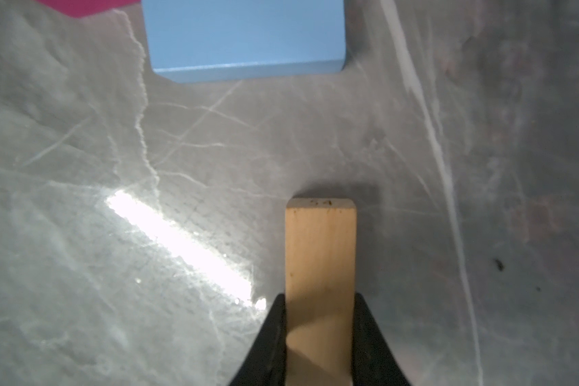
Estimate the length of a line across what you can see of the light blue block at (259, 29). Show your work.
Physical size ≈ 6.0 cm
Opposite edges: (146, 29), (344, 29)
Apparent size = 344 − 146 = 198 px
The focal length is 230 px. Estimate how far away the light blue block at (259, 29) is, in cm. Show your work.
Depth = focal length × physical size / apparent size = 230 × 6.0 / 198 = 7.0 cm
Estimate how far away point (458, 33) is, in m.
0.086
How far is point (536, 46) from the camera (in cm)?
8.7
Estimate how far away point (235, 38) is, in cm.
7.0
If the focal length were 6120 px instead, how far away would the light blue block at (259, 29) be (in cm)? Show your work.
Depth = focal length × physical size / apparent size = 6120 × 6.0 / 198 = 185.5 cm
